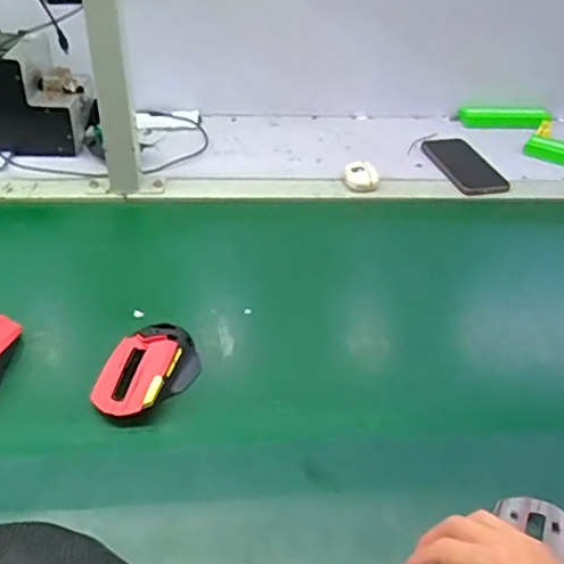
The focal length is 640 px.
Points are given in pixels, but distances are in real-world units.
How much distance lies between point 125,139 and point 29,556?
50.1 cm

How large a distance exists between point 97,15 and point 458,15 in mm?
688

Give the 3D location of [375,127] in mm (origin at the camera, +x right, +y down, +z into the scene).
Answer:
(157, -260, 1049)

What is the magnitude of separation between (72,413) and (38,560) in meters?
0.158

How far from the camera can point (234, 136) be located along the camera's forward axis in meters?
0.988

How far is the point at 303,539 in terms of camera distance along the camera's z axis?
49.3cm

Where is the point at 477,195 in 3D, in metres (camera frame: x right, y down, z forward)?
(0.275, -0.122, 0.876)

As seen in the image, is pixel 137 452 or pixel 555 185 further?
pixel 555 185

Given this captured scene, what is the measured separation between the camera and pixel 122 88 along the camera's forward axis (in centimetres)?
74.9

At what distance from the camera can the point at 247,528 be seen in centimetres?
49.7

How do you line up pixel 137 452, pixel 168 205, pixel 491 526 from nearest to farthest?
pixel 491 526
pixel 137 452
pixel 168 205

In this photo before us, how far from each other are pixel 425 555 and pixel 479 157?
65.2 centimetres

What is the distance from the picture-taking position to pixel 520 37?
3.795 feet

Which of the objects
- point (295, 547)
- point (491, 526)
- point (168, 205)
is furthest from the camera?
point (168, 205)

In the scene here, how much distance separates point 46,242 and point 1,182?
0.098 m

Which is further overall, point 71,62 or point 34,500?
point 71,62

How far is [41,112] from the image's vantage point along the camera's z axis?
87.4 cm

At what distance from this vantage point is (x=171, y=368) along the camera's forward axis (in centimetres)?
58.9

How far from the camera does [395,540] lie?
49.3cm

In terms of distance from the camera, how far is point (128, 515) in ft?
1.621

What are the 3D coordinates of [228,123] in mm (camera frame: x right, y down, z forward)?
(-86, -257, 1027)

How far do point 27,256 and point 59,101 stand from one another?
23.0cm

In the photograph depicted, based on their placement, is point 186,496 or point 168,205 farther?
point 168,205
